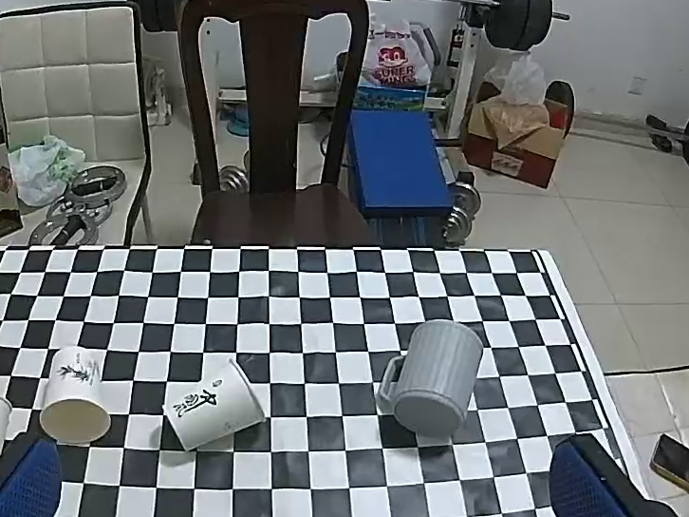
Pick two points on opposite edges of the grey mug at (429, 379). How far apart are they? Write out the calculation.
Actual size ~ 12.3 cm
Edges: (412, 431), (449, 320)
Size in pixels = sqrt((449 - 412)**2 + (431 - 320)**2) = 117 px
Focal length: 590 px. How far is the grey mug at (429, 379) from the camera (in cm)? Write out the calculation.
Depth = focal length * actual size / size in pixels = 590 * 12.3 / 117 = 62.0 cm
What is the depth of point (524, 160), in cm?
216.5
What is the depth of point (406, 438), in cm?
60.3
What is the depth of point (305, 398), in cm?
63.3
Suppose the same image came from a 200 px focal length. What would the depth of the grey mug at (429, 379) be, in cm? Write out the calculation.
Depth = focal length * actual size / size in pixels = 200 * 12.3 / 117 = 21.0 cm
